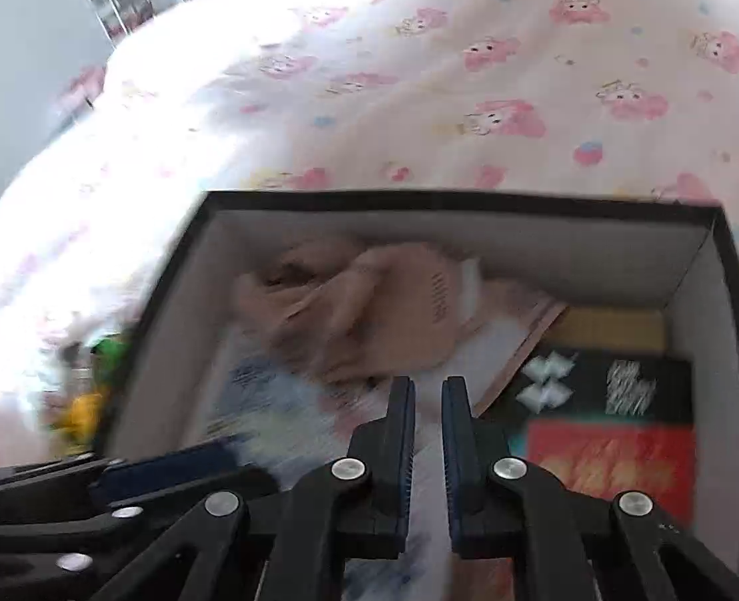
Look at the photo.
Query: If you measured from the camera, how much farther would the packets seen at x=91, y=392 be than the spot at x=551, y=261 in millimetres? A rough figure will do.
Result: 122
Query: distance from the spot at x=171, y=316 to the packets seen at x=91, y=392 in millimetres? A rough figure will do.
Result: 201
Query: Give me the direct distance from the spot at x=567, y=282 to the spot at x=85, y=325. Measure in millimetres. A rough figure will do.
Result: 455
Query: What is the distance between the spot at x=709, y=502 and the spot at x=152, y=105, measured point to point in millimetres? A rough figure will do.
Result: 846
